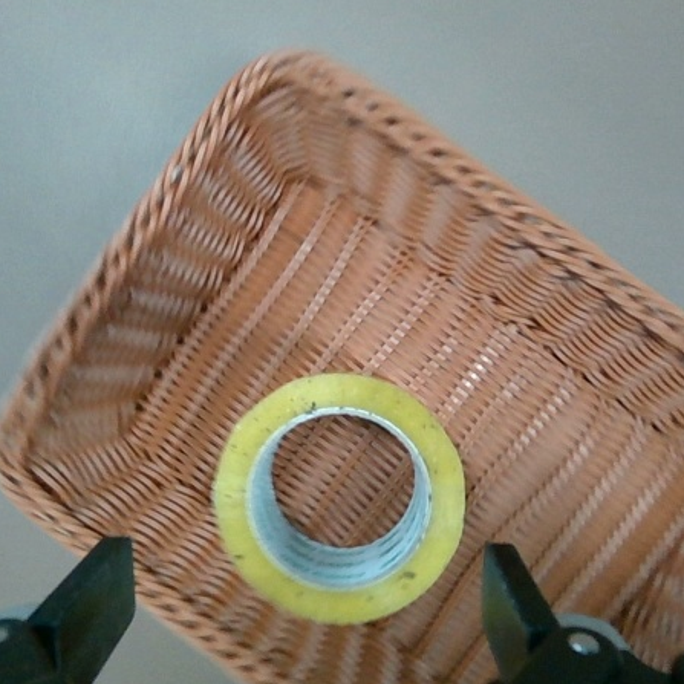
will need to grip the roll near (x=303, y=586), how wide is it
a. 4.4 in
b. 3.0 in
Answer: a
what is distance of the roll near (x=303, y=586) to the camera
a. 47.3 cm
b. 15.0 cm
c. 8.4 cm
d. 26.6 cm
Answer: d
